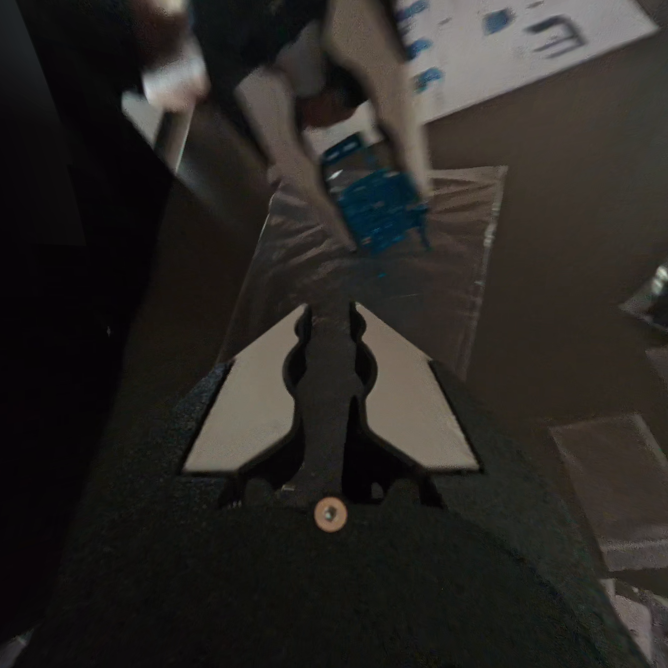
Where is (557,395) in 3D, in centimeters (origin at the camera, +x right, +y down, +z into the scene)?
(11.8, 3.2, 14.8)

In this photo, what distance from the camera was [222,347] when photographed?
22.3 centimetres

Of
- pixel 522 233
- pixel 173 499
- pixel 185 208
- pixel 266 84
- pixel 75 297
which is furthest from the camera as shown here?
pixel 185 208

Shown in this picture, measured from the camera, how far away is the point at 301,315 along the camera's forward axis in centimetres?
12.0

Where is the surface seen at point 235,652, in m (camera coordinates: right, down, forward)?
(-0.013, 0.042, 0.037)

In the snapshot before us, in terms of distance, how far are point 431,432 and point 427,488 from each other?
1.3cm

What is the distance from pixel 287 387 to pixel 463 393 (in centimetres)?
5.2

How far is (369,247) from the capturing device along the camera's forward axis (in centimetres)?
18.2

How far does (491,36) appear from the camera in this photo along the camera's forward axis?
0.225 metres

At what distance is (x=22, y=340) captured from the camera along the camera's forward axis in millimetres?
189

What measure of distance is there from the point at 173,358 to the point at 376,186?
0.673 feet

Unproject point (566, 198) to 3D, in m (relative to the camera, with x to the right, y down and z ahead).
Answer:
(0.143, -0.084, 0.174)

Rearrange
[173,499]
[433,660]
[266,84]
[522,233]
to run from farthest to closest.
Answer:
1. [522,233]
2. [266,84]
3. [173,499]
4. [433,660]

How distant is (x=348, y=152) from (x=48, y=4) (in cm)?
28.0

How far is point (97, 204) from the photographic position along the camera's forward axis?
0.234 metres

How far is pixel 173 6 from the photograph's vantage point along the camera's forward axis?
26.1cm

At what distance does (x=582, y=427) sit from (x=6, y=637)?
0.379 metres

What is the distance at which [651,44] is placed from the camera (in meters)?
0.183

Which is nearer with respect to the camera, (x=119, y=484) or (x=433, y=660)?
(x=433, y=660)

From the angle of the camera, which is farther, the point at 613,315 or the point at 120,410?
the point at 120,410

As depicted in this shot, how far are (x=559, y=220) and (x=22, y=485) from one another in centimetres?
38.9

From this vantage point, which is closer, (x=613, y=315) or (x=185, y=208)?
(x=613, y=315)

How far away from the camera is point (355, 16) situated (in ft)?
0.415
